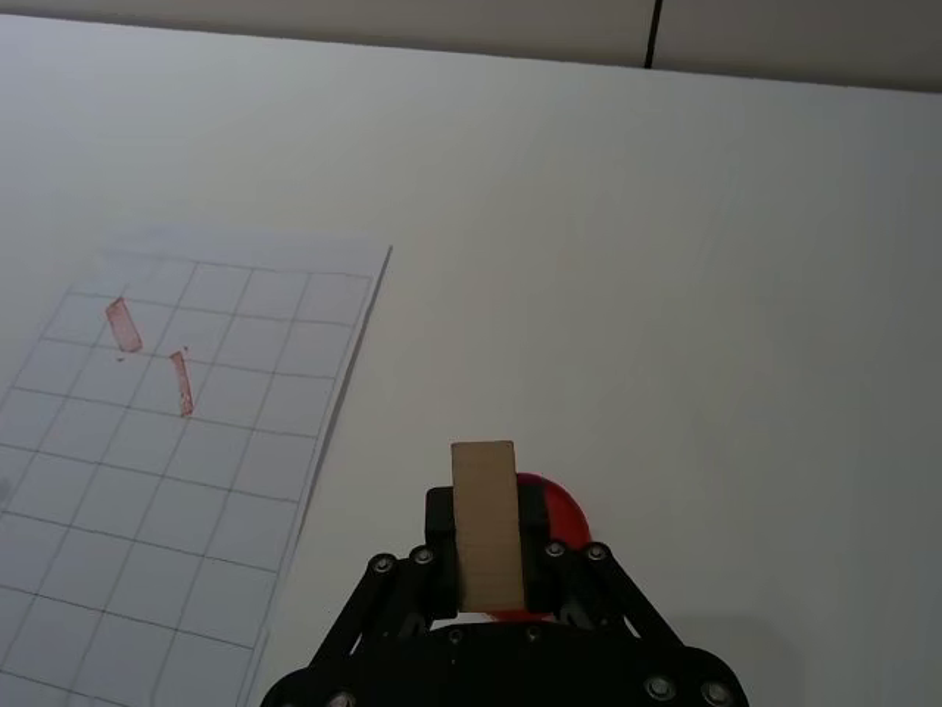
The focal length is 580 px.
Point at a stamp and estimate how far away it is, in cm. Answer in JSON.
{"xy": [484, 525], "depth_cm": 16.0}
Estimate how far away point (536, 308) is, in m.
0.324
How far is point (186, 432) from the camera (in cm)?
31.2
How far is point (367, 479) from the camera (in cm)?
29.2
